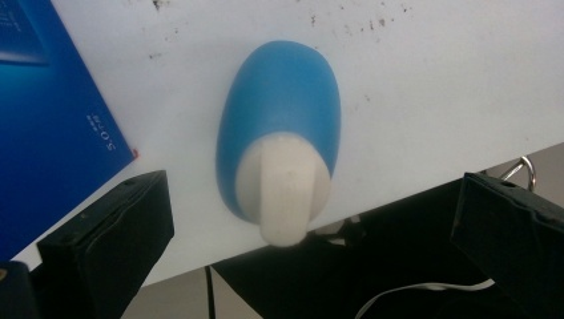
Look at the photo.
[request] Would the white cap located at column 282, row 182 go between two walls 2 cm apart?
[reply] No.
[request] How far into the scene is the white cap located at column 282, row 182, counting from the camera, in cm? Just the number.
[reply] 9
